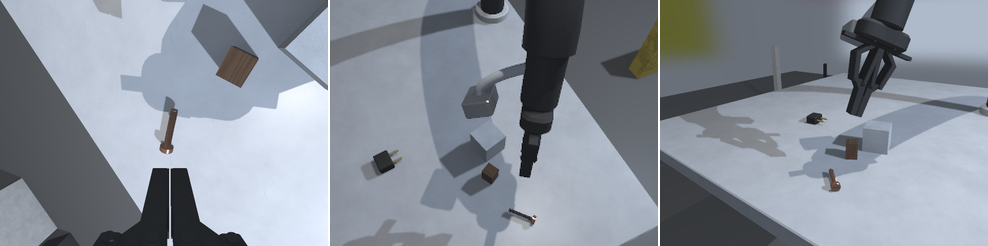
Question: Give me the range from the camera to the point at (x=237, y=10). In centimetres, please. Just the number.
Answer: 17.5

Question: Give me the direct distance from the point at (x=237, y=10) to the block at (x=236, y=66). In centimetres, please. Just the number.
Answer: 5.4

Question: Quick one: depth of the point at (x=234, y=16) in centimetres? Just the number.
Answer: 17.8

Question: quick q: the bolt at (x=170, y=133) farther from cam than the block at (x=236, y=66)?
Answer: Yes

Question: Report the depth value at the point at (x=118, y=182). In centimetres, please. Just the number.
Answer: 148.3

